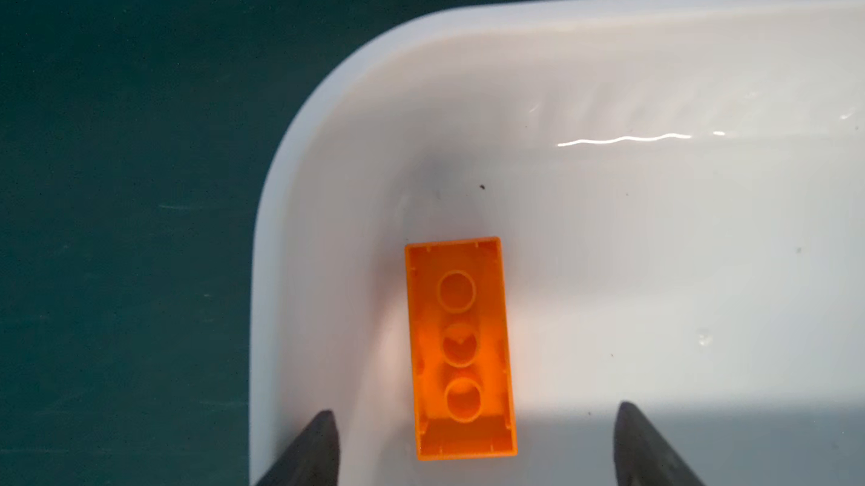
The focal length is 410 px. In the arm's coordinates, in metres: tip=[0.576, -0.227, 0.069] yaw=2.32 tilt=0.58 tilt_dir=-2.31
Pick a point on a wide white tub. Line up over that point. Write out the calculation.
Wide white tub: pixel (761, 174)
Spot straight below the gripper: (474, 378)
Offset right in the image ≈ 0.097 m
Offset up in the image ≈ 0.059 m
Image right, in the arm's axes = (cos(yaw), sin(yaw)) = (cos(2.32), sin(2.32)) = (-0.681, 0.732)
Image up, in the arm's axes = (-sin(yaw), cos(yaw)) = (-0.732, -0.681)
Move = offset right × image right + offset up × image up = 0.097 × (-0.681, 0.732) + 0.059 × (-0.732, -0.681) = (-0.109, 0.031) m
Goal = tip + move = (0.576, -0.227) + (-0.109, 0.031) = (0.467, -0.196) m
Length of the move = √((-0.109)² + 0.031²) = 0.113 m
Already lined up (within 0.02 m)? 0.113 ≥ 0.02, so no
